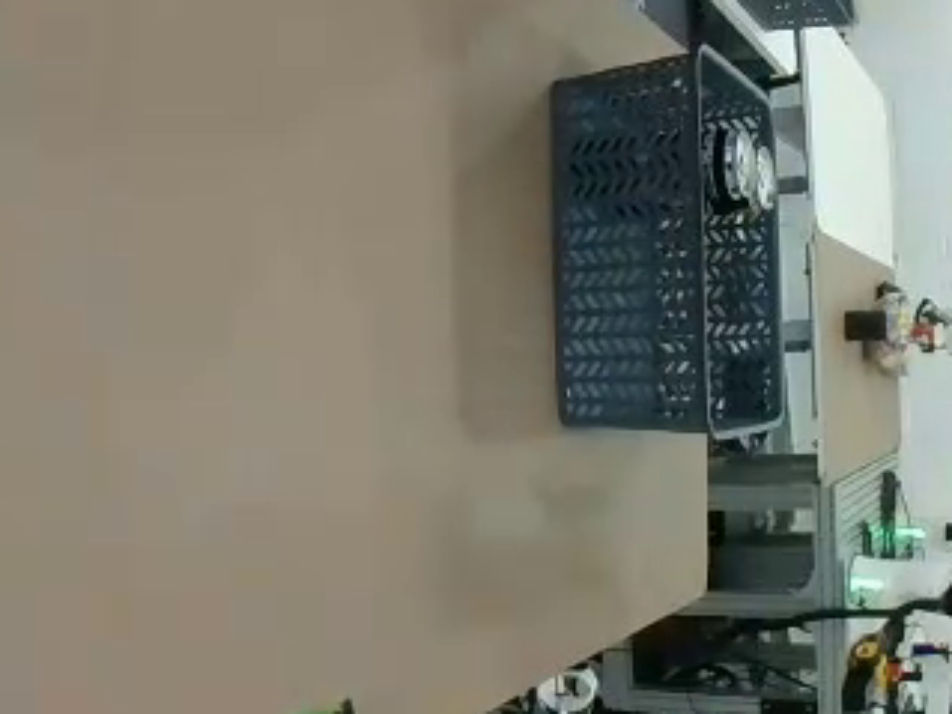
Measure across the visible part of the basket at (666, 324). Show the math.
Physical size: about 27.9 cm
Edge pixels: (663, 61), (671, 429)
Apparent size = sqrt((671 - 663)^2 + (429 - 61)^2) = 368 px
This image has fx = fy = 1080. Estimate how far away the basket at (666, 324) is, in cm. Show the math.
Depth = focal length * physical size / apparent size = 1080 * 27.9 / 368 = 81.9 cm
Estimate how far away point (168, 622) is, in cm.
45.9
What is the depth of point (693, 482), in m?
1.142
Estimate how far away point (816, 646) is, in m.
2.931
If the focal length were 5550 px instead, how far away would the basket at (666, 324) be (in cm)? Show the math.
Depth = focal length * physical size / apparent size = 5550 * 27.9 / 368 = 420.8 cm
